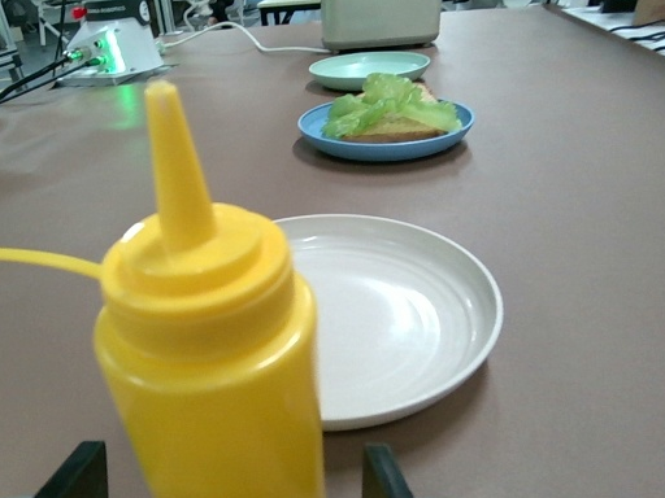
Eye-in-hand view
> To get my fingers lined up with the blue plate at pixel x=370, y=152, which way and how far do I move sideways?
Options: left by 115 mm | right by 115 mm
right by 115 mm
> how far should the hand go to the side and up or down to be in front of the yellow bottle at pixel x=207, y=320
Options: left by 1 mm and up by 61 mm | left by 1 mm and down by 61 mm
left by 1 mm and up by 61 mm
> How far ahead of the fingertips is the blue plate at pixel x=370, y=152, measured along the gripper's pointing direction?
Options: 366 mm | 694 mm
366 mm
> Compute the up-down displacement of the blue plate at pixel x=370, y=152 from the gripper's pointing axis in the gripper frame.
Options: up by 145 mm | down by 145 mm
up by 145 mm
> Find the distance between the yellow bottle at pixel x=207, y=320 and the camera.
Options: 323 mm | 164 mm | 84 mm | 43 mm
84 mm
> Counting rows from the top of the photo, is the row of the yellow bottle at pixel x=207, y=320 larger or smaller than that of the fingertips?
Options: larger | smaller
smaller
